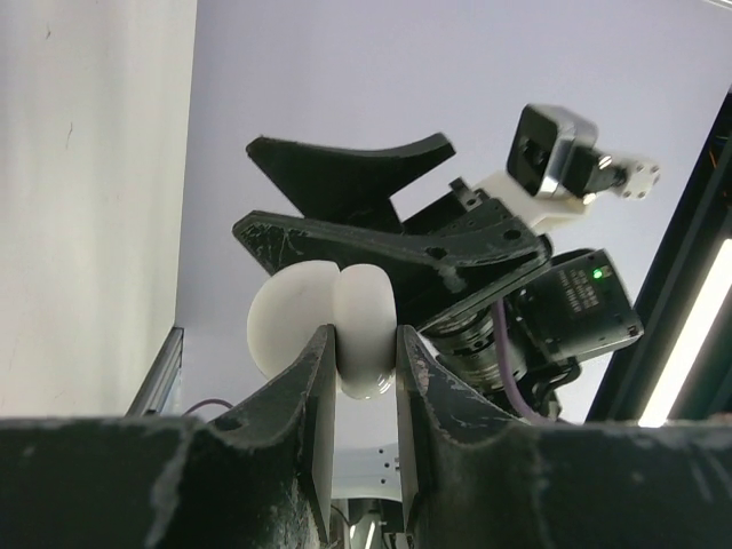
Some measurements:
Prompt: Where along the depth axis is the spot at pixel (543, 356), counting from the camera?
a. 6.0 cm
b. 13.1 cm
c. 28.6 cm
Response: c

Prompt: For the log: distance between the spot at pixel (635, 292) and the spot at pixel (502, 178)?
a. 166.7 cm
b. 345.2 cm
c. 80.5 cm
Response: c

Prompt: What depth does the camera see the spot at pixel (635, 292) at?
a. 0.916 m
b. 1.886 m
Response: a

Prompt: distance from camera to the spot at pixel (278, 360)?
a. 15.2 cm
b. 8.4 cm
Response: a

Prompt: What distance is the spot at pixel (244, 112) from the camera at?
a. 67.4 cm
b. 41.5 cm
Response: a

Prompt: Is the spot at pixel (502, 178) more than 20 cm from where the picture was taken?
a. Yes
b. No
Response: a

